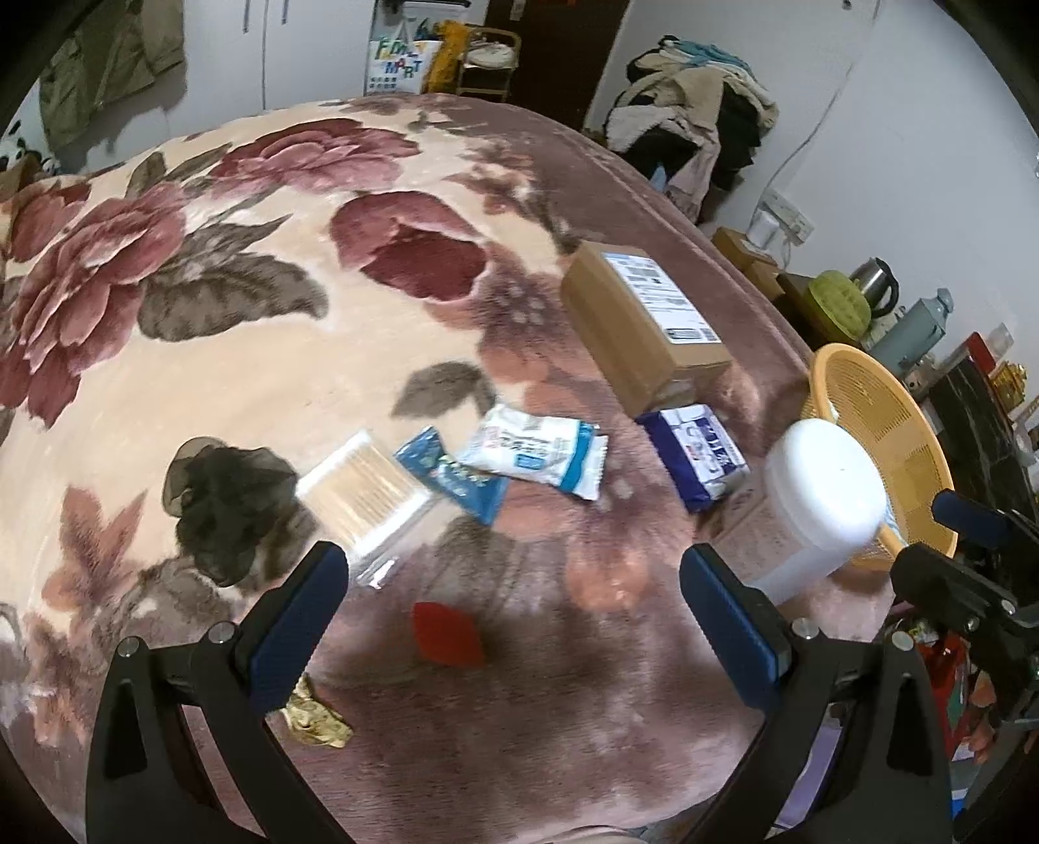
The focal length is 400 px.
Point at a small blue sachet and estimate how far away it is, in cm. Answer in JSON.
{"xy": [455, 474], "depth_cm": 26.6}
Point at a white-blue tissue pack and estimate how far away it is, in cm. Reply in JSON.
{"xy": [539, 448], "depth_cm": 27.2}
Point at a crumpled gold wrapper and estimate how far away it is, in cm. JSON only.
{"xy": [314, 715], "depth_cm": 17.7}
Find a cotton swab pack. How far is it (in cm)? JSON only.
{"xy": [360, 489], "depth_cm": 24.8}
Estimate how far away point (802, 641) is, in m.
0.060
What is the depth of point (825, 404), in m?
0.272
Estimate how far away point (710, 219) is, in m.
1.542
